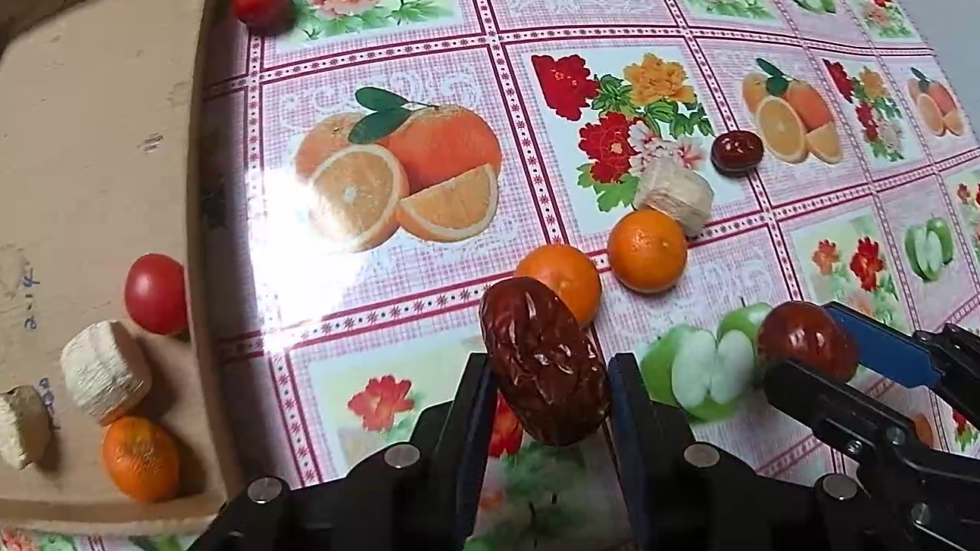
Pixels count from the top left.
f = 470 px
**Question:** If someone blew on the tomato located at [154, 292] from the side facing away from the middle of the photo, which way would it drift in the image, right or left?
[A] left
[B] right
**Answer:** B

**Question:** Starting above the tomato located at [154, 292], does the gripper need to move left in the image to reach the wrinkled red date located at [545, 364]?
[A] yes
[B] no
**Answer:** B

